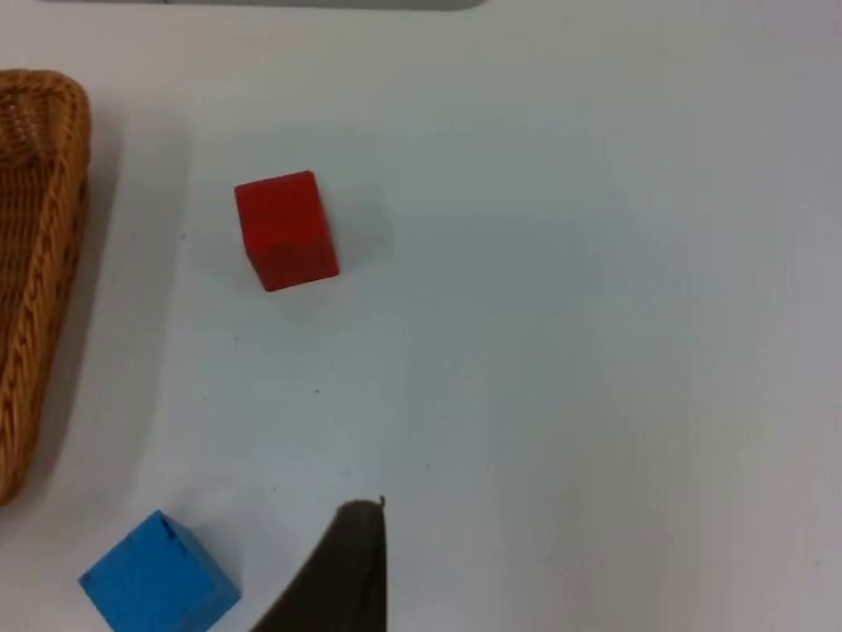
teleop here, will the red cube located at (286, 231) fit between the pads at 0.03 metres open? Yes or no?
No

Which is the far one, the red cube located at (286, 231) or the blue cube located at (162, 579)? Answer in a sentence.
That's the red cube.

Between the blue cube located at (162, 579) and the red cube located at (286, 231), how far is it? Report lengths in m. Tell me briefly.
Close to 0.20 metres.

